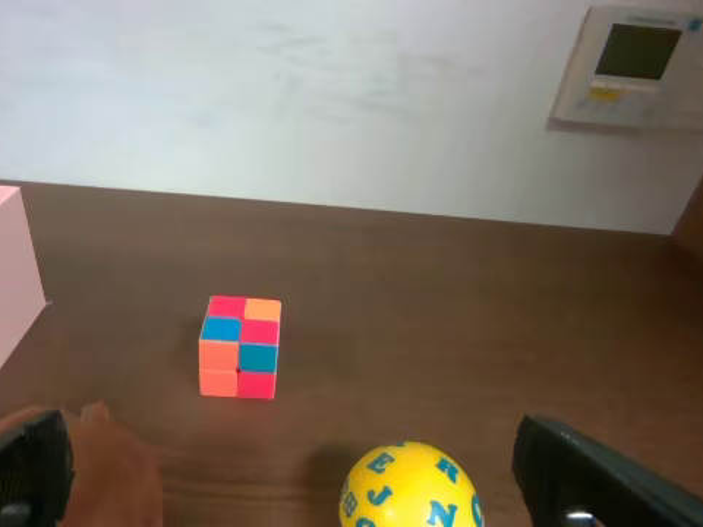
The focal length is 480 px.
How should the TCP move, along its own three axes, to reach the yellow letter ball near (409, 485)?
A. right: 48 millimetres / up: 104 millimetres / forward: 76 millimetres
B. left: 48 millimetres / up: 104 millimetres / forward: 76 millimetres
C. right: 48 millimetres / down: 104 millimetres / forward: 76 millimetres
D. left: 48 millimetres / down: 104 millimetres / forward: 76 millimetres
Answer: C. right: 48 millimetres / down: 104 millimetres / forward: 76 millimetres
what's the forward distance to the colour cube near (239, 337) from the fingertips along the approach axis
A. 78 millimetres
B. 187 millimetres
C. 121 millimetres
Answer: B. 187 millimetres
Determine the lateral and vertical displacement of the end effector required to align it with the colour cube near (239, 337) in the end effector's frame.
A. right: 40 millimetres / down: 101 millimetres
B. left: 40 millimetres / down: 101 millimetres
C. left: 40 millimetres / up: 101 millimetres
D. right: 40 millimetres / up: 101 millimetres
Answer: B. left: 40 millimetres / down: 101 millimetres
